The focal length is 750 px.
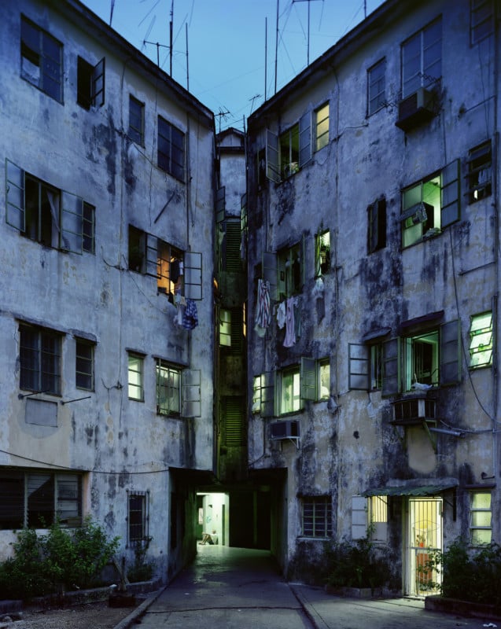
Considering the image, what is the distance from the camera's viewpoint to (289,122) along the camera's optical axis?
79.5ft

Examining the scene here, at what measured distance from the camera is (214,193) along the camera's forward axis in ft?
82.0

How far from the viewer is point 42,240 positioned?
18.1 m

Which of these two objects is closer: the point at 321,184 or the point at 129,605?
the point at 129,605

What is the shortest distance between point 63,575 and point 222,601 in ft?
12.0

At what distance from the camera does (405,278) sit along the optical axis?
724 inches

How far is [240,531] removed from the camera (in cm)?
3762

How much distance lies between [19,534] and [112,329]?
582 cm

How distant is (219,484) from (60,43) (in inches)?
704

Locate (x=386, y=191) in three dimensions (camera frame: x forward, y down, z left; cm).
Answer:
(1941, -319, -353)

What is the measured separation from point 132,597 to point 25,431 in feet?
14.2

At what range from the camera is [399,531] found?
58.3 ft

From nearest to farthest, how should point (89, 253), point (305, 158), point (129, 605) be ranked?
point (129, 605) < point (89, 253) < point (305, 158)

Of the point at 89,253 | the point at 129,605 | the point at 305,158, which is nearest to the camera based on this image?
the point at 129,605

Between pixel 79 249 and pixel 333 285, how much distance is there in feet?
23.2

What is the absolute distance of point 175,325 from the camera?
2238 centimetres

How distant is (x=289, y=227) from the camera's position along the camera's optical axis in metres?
23.3

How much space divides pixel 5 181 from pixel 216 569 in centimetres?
1525

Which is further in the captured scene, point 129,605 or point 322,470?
point 322,470

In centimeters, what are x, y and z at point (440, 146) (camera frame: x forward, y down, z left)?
(1770, -397, -448)

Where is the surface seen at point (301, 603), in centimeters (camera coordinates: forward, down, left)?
(1673, 646, -114)

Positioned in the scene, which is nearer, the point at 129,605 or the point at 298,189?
the point at 129,605

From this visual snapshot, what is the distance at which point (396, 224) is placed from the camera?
1891 cm
